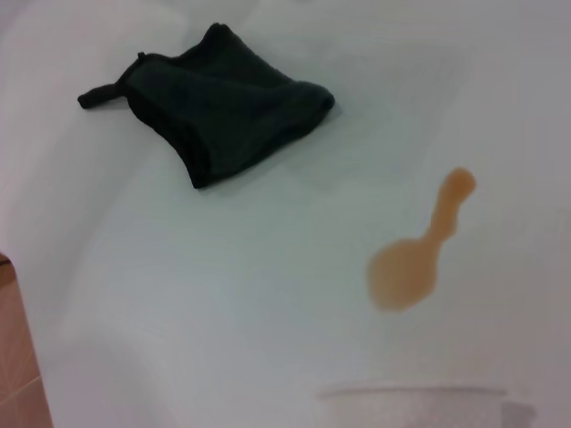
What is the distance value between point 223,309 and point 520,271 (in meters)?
0.147

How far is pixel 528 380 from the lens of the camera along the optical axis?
0.236 meters

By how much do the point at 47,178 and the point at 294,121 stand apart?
0.559 feet

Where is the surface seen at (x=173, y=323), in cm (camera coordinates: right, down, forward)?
(-5.9, 5.7, 29.0)

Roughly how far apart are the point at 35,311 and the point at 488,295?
0.244 meters

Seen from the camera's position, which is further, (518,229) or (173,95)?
(173,95)

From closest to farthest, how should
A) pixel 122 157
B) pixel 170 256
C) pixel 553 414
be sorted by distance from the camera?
pixel 553 414 < pixel 170 256 < pixel 122 157

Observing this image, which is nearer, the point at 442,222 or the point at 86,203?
the point at 442,222

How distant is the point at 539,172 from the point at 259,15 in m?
0.225

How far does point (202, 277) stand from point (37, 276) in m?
0.104

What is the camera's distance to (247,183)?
324 millimetres

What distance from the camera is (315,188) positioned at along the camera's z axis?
311 millimetres

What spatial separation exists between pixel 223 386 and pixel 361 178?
13.2 centimetres

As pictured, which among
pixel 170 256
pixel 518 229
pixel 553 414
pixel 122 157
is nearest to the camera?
pixel 553 414

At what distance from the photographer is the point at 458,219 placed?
280 millimetres

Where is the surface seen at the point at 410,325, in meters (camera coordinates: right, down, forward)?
(0.059, 0.052, 0.259)

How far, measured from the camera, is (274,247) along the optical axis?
0.978ft

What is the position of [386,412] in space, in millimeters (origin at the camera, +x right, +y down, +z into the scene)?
(44, 87, 243)

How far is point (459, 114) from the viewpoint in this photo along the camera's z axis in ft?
1.026

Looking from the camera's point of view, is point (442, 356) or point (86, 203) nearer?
point (442, 356)

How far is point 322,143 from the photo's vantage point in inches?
12.81

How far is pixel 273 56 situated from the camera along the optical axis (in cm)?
37.4

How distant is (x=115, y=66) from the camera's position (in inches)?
16.07
